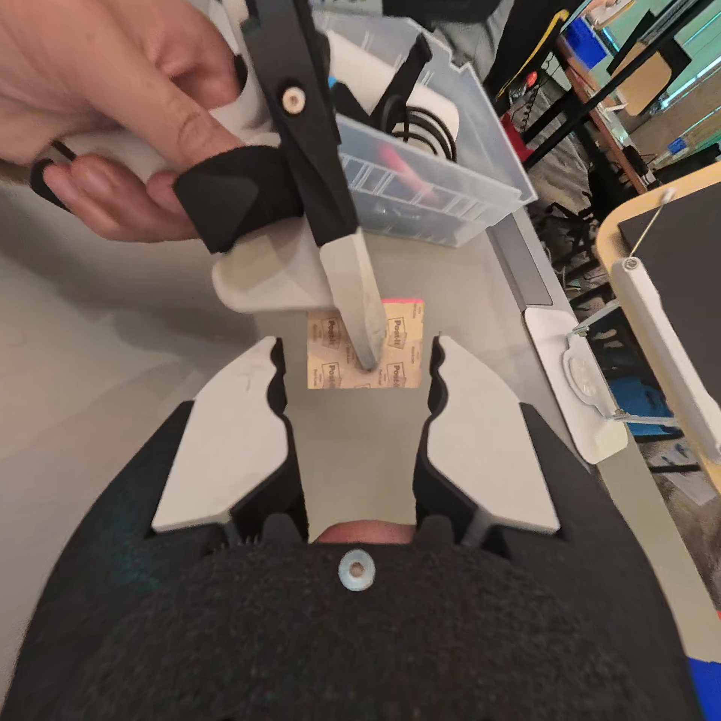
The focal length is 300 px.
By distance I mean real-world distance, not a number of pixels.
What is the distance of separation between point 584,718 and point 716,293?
16.29 inches

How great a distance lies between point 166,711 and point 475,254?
1.573 ft

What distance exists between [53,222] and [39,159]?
8.6cm

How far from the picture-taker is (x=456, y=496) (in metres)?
0.07

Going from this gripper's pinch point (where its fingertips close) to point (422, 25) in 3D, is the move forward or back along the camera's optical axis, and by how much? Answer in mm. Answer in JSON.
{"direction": "forward", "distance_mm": 534}

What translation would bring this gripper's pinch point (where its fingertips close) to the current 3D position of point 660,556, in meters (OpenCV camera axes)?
(0.396, 0.268, 0.256)

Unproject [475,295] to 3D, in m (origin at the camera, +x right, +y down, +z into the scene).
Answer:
(0.149, -0.084, 0.394)

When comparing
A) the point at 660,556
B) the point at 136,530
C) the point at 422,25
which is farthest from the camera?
the point at 422,25

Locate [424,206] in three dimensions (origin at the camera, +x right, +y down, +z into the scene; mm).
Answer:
(64, -154, 304)

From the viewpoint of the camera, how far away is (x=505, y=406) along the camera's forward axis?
0.288ft

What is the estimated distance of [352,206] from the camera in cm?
9.5

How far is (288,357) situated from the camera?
8.93 inches

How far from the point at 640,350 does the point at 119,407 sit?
1.88m

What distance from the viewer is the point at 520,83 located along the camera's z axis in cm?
112.1

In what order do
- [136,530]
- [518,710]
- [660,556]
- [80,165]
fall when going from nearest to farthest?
1. [518,710]
2. [136,530]
3. [80,165]
4. [660,556]

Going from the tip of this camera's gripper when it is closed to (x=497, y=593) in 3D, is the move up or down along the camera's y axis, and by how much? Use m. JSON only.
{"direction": "down", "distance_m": 0.046}

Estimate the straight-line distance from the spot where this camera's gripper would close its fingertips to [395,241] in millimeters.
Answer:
242

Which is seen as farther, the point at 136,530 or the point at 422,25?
the point at 422,25

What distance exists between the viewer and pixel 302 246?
10.9 centimetres

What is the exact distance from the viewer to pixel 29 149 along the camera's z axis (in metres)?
0.11

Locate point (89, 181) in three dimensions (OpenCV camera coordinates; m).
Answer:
(-0.096, -0.064, 0.108)

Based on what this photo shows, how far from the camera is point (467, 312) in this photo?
370 millimetres

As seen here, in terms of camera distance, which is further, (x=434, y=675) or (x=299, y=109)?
(x=299, y=109)

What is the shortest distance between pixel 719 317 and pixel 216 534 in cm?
43.6

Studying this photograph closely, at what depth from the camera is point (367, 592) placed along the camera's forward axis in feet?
0.15

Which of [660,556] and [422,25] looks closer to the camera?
[660,556]

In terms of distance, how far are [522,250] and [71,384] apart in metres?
0.60
